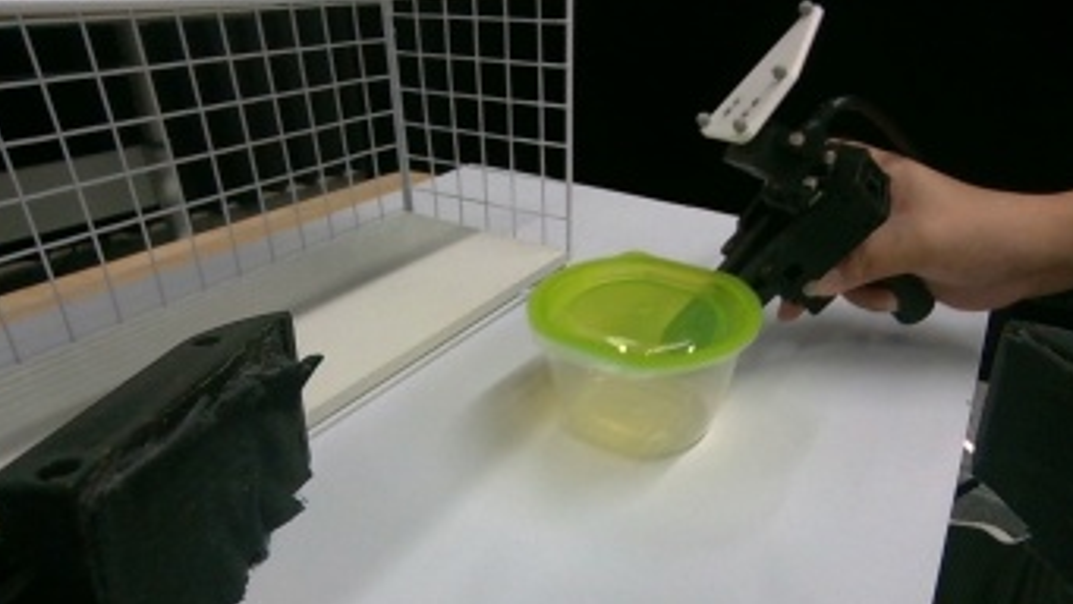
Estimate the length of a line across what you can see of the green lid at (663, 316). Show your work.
Physical size ≈ 10.0 cm
Endpoints: (536, 288), (754, 336)
Size in the image = √((754 - 536)² + (336 - 288)²) = 223 px
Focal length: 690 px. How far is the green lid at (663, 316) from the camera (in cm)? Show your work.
Distance = focal length × physical size / size in the image = 690 × 10.0 / 223 = 30.9 cm
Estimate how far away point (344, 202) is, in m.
0.61
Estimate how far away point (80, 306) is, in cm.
42.0
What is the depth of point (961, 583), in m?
0.33
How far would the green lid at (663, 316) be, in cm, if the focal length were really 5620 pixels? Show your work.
Distance = focal length × physical size / size in the image = 5620 × 10.0 / 223 = 252.0 cm
